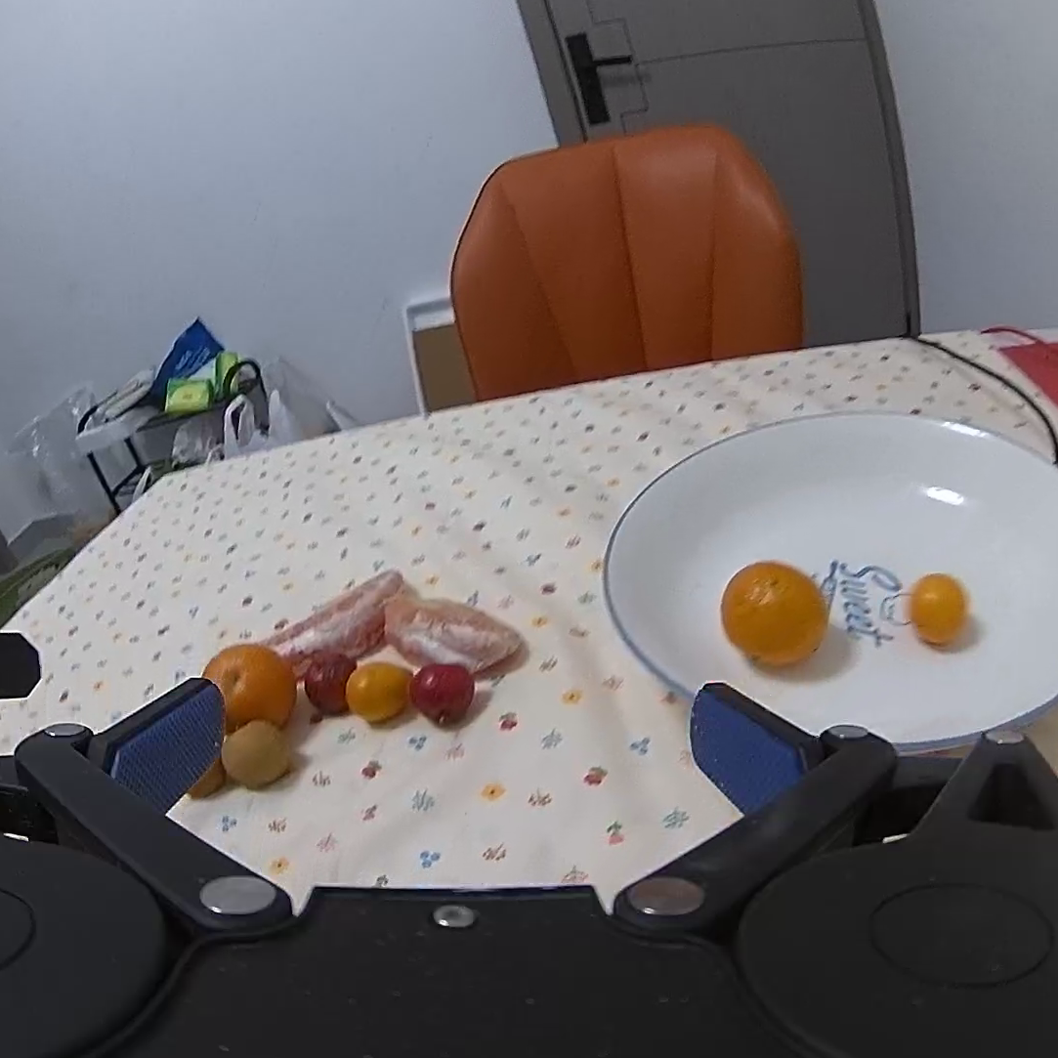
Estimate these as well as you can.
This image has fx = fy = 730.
If you counted objects on each side of the photo's vertical midline, which side's count, right or left, would leave out the small orange fruit at (773, 606)? -> Left.
To shift a digital zoom from framing the red fruit at (442, 689) to framing the small orange fruit at (773, 606), which horizontal direction must the view pan in the image, right or left? -> Right.
